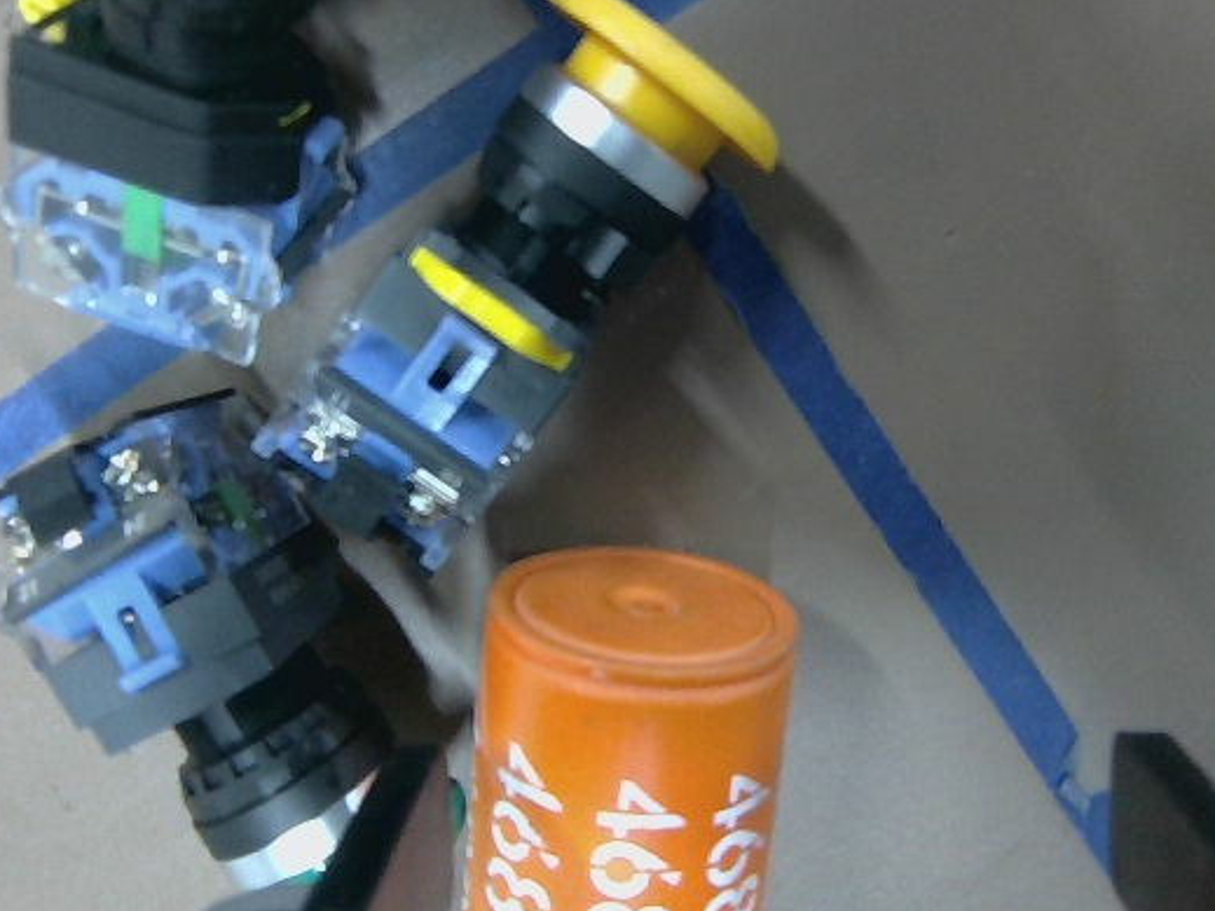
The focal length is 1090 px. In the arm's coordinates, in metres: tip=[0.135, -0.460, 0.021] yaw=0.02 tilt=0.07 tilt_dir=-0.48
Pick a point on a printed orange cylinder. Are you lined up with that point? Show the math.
Printed orange cylinder: at (635, 745)
Going straight down, the gripper lands at: (771, 763)
Gap right in the picture ≈ -0.020 m
Gap up in the picture ≈ 0.016 m
Picture right, in the arm's axes = (cos(yaw), sin(yaw)) = (cos(0.02), sin(0.02)) = (1.000, 0.020)
Picture up, in the arm's axes = (-sin(yaw), cos(yaw)) = (-0.020, 1.000)
Move = gap right · picture right + gap up · picture up = -0.020 · (1.000, 0.020) + 0.016 · (-0.020, 1.000) = (-0.020, 0.016) m
Target = tip + move = (0.135, -0.460) + (-0.020, 0.016) = (0.115, -0.444) m
Length of the move = √((-0.020)² + 0.016²) = 0.026 m
Lined up (within 0.02 m)? 0.026 ≥ 0.02, so no
